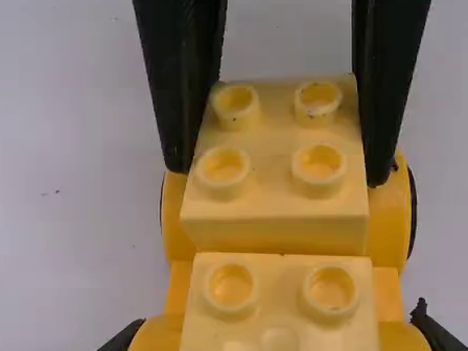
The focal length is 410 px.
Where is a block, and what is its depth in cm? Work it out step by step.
Pixel: (280, 350)
Opposite edges: (181, 345), (379, 345)
Apparent size = 379 − 181 = 198 px
Real size ≈ 3.2 cm
Distance from the camera = focal length × real size / apparent size = 410 × 3.2 / 198 = 6.6 cm
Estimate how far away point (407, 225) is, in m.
0.089
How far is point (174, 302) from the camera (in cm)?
8.5
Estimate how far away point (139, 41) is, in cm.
17.1
